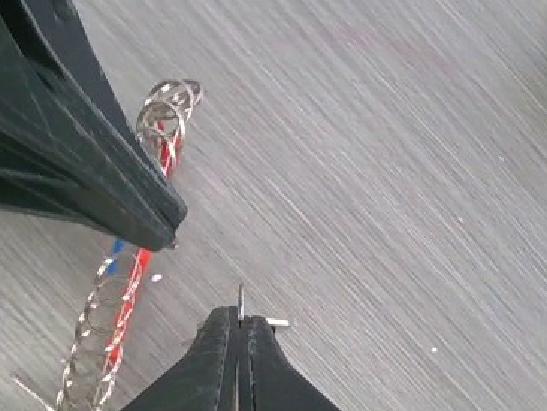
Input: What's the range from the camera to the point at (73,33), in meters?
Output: The point at (73,33) is at a depth of 0.154 m.
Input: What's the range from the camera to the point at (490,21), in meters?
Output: The point at (490,21) is at a depth of 0.467 m.
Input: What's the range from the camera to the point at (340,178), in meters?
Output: The point at (340,178) is at a depth of 0.369 m.
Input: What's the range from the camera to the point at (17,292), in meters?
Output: The point at (17,292) is at a depth of 0.279 m.
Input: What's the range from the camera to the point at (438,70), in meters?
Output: The point at (438,70) is at a depth of 0.430 m.
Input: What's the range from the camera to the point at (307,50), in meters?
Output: The point at (307,50) is at a depth of 0.394 m.
